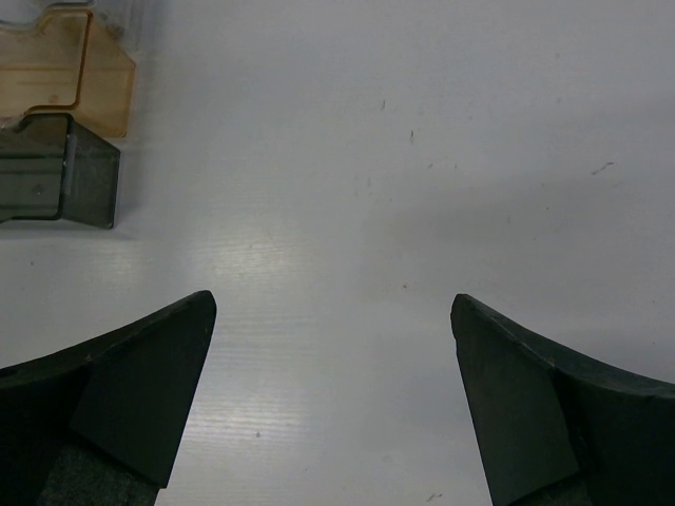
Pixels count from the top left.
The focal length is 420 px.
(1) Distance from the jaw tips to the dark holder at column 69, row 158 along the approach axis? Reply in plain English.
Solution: Roughly 15.7 cm.
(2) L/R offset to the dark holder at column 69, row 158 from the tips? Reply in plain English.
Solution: That's 19.5 cm left.
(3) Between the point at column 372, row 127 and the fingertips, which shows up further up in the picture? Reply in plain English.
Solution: In the picture, the point at column 372, row 127 appears further up.
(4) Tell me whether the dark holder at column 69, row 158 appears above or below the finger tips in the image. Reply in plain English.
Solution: The dark holder at column 69, row 158 appears above the finger tips in the image.
